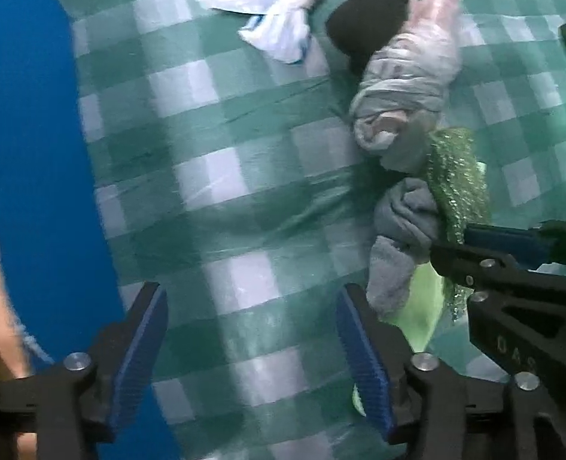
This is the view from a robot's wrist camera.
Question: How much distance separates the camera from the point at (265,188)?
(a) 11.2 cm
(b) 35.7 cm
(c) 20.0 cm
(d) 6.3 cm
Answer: c

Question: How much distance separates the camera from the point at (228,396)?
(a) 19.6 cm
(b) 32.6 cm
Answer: a

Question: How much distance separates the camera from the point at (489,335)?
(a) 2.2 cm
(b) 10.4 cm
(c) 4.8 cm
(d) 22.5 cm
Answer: b

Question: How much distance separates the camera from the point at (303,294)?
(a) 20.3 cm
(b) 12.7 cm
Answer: a

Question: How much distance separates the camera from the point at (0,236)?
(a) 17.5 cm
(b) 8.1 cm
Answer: b

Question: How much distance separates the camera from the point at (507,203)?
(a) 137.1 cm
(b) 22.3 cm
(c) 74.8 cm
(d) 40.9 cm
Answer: b

